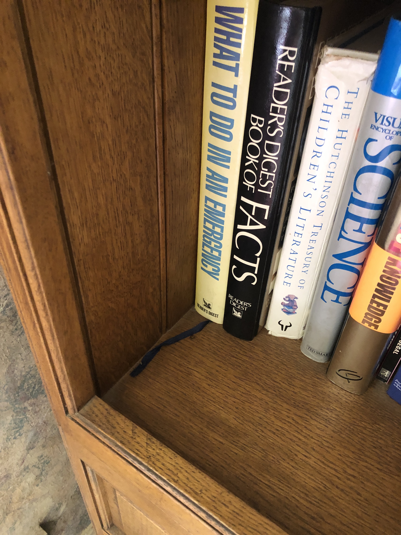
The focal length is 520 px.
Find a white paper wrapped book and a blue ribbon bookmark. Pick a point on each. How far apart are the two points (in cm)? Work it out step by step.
White paper wrapped book: at (319, 184), depth ≈ 43.6 cm
Blue ribbon bookmark: at (167, 343), depth ≈ 53.0 cm
Gap across the image ≈ 19.9 cm
Depth gap = 53.0 − 43.6 = 9.4 cm
Straight-line distance = √(gap across the image² + depth gap²) = √(19.9² + 9.4²) = 22.0 cm
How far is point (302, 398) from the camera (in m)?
0.494
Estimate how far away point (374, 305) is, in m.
0.434
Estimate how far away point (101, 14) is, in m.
0.341
